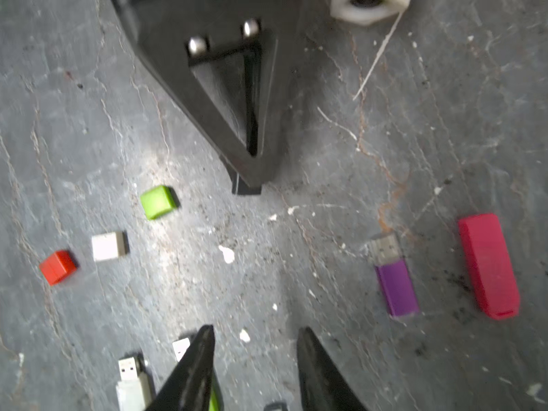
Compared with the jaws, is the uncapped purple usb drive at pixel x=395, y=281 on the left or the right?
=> right
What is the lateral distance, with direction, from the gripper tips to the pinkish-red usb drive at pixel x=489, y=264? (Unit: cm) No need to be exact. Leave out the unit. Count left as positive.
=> -14
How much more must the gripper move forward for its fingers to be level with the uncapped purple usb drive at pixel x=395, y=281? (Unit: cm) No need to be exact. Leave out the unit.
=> 5
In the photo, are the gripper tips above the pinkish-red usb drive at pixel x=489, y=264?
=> no
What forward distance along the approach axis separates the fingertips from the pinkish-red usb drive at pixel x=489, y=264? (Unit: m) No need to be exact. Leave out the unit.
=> 0.05
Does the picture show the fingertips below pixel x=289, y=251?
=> yes
